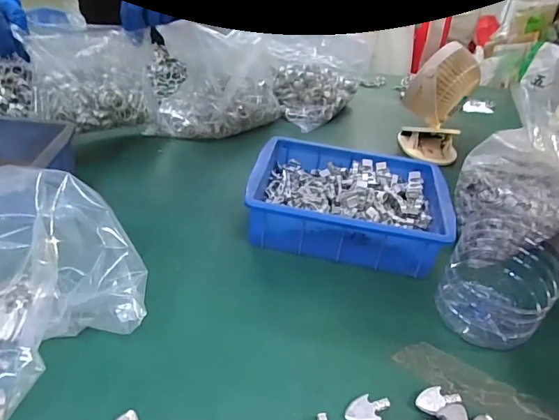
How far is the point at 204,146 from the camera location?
0.717 meters

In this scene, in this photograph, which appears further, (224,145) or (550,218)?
(224,145)

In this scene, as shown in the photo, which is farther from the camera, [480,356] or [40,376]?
[480,356]

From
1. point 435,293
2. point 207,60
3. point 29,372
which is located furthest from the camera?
point 207,60

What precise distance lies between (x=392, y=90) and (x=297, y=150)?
0.512m

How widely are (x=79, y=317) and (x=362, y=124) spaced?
85.2cm

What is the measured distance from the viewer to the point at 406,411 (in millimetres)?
361

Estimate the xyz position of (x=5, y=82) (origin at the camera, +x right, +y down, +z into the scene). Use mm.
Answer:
(-487, -226, 735)

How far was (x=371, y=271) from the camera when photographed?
0.499 m

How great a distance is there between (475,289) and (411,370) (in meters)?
0.145

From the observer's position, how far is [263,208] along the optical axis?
0.476m

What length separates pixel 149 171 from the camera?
64.2 cm

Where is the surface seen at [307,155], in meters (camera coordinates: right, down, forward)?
(0.040, -0.079, 0.607)

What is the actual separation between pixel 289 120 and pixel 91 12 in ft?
2.249

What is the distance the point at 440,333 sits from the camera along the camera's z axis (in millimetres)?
437

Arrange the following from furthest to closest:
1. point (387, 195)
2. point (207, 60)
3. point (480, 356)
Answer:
point (207, 60) → point (387, 195) → point (480, 356)

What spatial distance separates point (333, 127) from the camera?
85.0 cm

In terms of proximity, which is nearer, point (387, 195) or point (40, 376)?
point (40, 376)

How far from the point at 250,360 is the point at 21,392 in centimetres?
18.9

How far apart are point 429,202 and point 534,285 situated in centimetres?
15.6

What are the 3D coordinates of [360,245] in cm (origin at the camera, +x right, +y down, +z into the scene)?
(9.5, 4.2, 48.6)

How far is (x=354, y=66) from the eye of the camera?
2.834 ft

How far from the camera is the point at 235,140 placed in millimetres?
745
